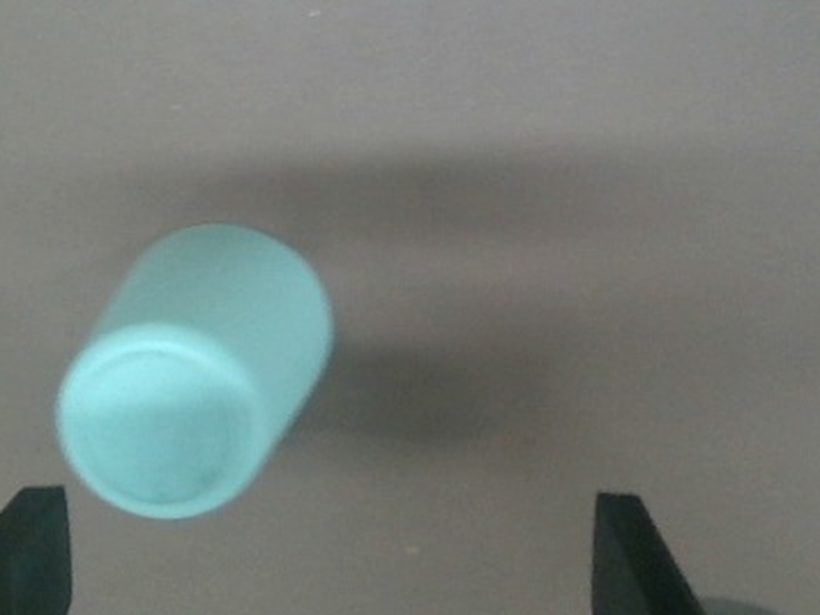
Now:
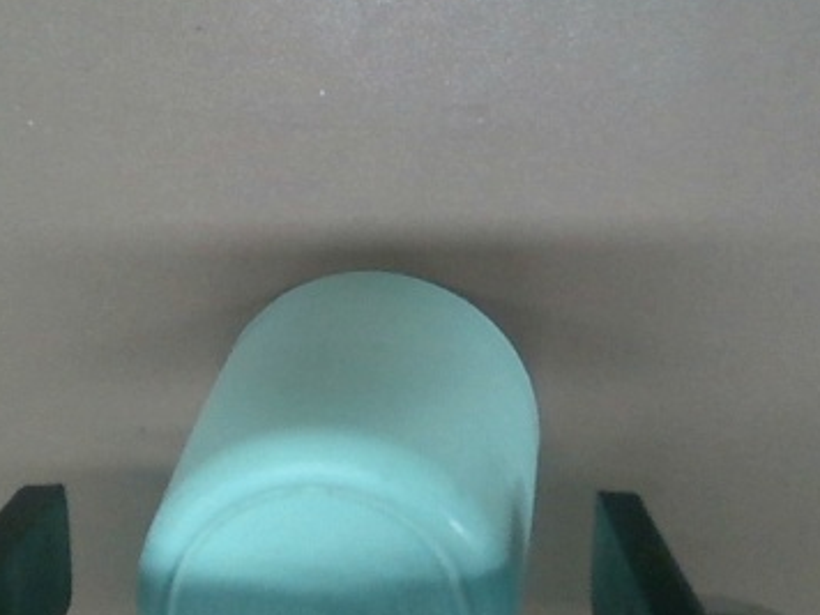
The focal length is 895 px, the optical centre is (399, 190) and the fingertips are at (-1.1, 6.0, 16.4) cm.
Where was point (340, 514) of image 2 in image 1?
[164, 368]
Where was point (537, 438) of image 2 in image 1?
[331, 322]
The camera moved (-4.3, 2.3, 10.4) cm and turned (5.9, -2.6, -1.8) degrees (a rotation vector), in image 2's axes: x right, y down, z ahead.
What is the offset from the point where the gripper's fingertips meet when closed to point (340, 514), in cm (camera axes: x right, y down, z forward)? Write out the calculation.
In image 1: (164, 368)
Lens distortion: small
With the camera's turn undone = (164, 368) rotated by (-5.9, 2.6, 1.8) degrees = (195, 457)
Parallax in x = 195 - 340 = -145 px
Pixels from centre = 195 - 399 = -204 px
Depth = (focal length × move right - pixels from centre × move ahead) / parallax = (895 × (-4.3) - (-204) × 10.4) / (-145) = (-3848.5 - (-2121.6)) / (-145) = -1726.9 / (-145) = 11.9 cm
Right of the camera = (x - centre x) × depth / focal length = (340 - 399) × 11.9 / 895 = -0.8 cm
Down from the camera = (y - centre y) × depth / focal length = (514 - 190) × 11.9 / 895 = 4.3 cm
Offset = (right, down, depth) - fingertips = (-0.8, 4.3, 11.9) - (-1.1, 6.0, 16.4) = (0.3, -1.7, -4.5) cm
If I closed now, would that point be between the fingertips? no
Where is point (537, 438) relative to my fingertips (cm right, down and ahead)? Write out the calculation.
In image 1: (331, 322)
Lens distortion: small
With the camera's turn undone = (331, 322) rotated by (-5.9, 2.6, 1.8) degrees = (365, 416)
Parallax in x = 365 - 537 = -172 px
Pixels from centre = 365 - 399 = -34 px
Depth = (focal length × move right - pixels from centre × move ahead) / parallax = (895 × (-4.3) - (-34) × 10.4) / (-172) = (-3848.5 - (-353.6)) / (-172) = -3494.9 / (-172) = 20.3 cm
Right of the camera = (x - centre x) × depth / focal length = (537 - 399) × 20.3 / 895 = 3.1 cm
Down from the camera = (y - centre y) × depth / focal length = (438 - 190) × 20.3 / 895 = 5.6 cm
Offset = (right, down, depth) - fingertips = (3.1, 5.6, 20.3) - (-1.1, 6.0, 16.4) = (4.2, -0.4, 3.9) cm
If I closed now, would that point be between the fingertips? no
